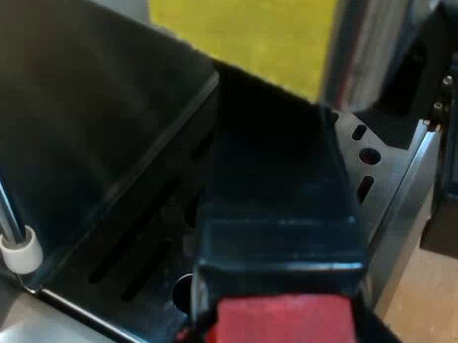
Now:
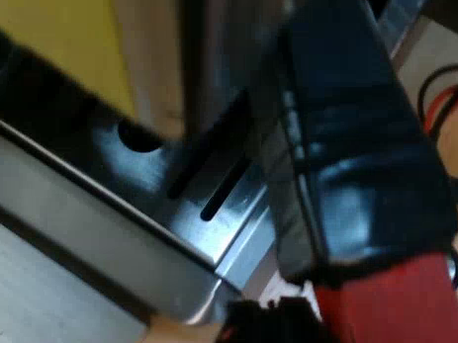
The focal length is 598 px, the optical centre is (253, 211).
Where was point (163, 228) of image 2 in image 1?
out of view
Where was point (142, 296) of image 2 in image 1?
out of view
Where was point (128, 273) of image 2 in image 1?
out of view
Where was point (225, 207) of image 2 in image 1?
out of view
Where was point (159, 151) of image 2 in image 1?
hidden
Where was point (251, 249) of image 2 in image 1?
out of view
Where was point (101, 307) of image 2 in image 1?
out of view
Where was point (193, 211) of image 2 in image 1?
out of view
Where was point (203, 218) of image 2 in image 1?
out of view
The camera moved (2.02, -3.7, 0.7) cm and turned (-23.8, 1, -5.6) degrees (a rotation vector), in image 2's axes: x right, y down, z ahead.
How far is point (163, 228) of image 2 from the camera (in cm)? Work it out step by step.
In image 1: out of view, so can't triangulate
Depth by eye: about 22.5 cm
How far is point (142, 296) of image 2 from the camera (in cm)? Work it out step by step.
In image 1: out of view, so can't triangulate
Depth by eye: about 22.4 cm
